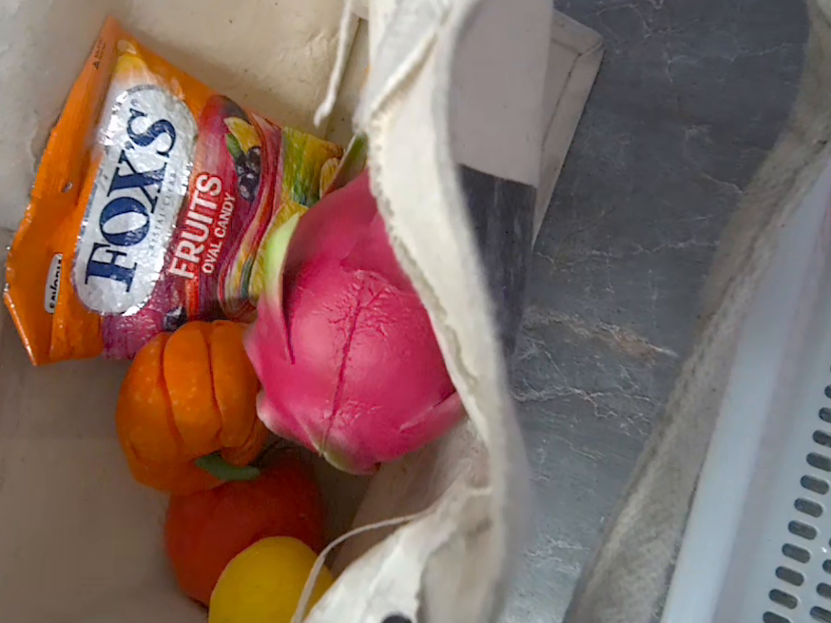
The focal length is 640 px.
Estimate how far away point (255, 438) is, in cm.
27.9
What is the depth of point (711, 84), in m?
0.316
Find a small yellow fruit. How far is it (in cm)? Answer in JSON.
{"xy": [266, 574], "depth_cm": 26.0}
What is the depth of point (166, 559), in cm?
30.5
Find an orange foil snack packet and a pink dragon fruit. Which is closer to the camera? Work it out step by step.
Orange foil snack packet: at (171, 178), depth ≈ 25.5 cm
Pink dragon fruit: at (342, 348), depth ≈ 21.6 cm
Compare the depths: 21.6 < 25.5
Closer: pink dragon fruit
